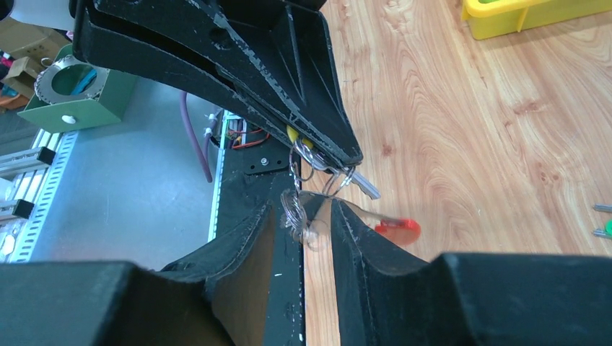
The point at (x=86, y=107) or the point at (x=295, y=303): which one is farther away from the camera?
the point at (x=86, y=107)
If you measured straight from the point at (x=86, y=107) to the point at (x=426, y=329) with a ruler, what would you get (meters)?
0.673 meters
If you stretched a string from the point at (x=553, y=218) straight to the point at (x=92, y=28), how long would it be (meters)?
0.395 meters
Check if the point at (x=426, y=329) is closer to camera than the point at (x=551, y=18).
yes
